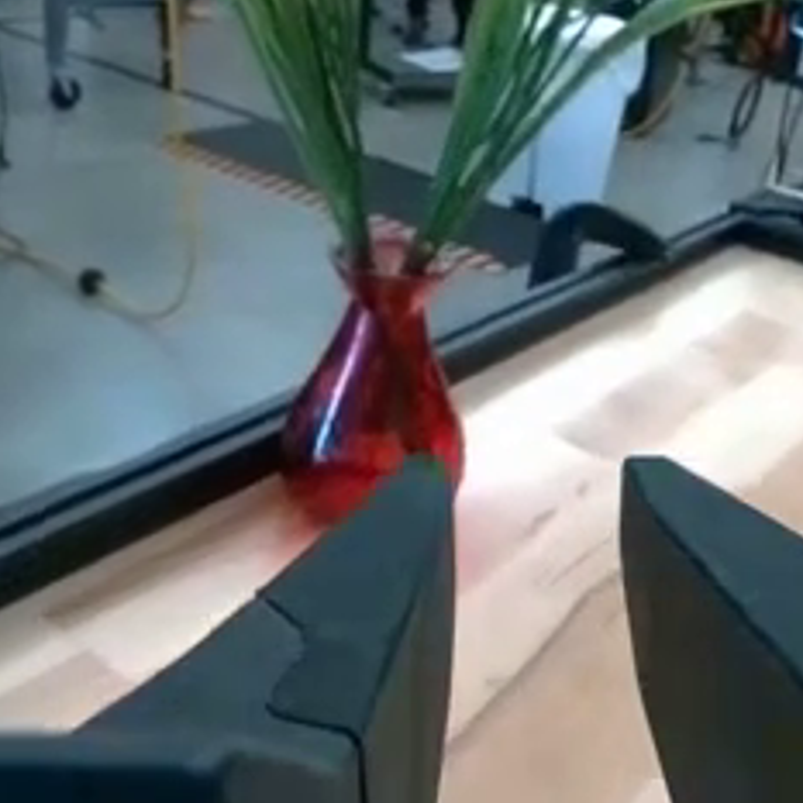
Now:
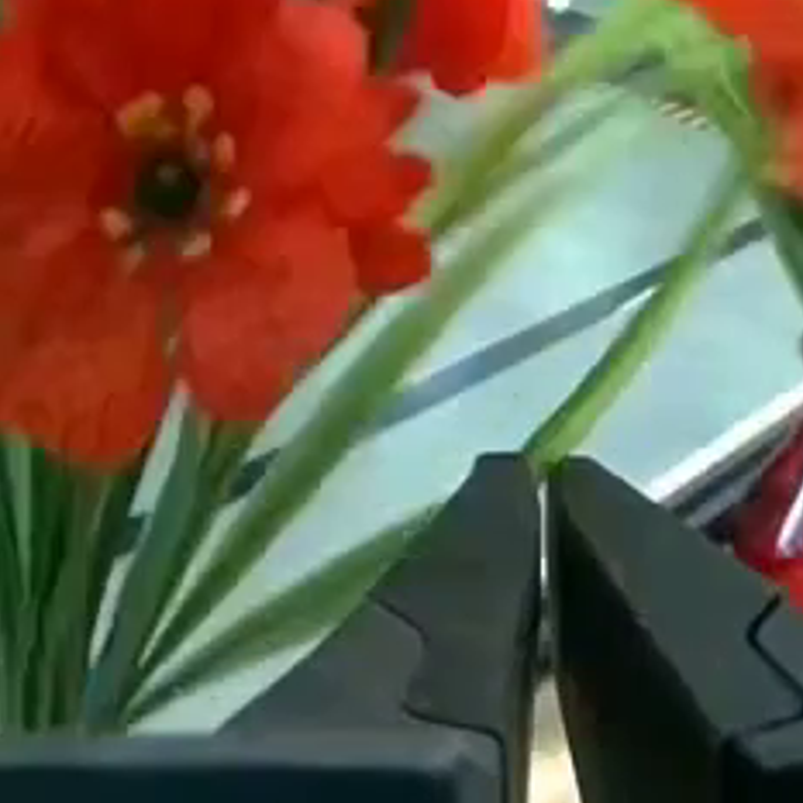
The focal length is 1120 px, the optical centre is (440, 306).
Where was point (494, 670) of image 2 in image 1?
on the gripper
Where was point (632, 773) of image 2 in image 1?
on the gripper
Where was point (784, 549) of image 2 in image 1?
[320, 450]
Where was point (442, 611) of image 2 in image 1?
on the gripper
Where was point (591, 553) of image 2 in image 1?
on the gripper
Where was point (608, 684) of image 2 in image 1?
on the gripper
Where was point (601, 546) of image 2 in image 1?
on the gripper
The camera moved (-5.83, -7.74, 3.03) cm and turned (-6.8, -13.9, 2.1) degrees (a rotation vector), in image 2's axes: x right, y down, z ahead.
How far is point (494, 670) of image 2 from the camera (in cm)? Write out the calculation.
In image 1: it moves with the camera, so can't triangulate
Estimated depth ≈ 6.4 cm
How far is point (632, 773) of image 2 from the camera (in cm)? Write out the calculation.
In image 1: it moves with the camera, so can't triangulate
Estimated depth ≈ 7.5 cm
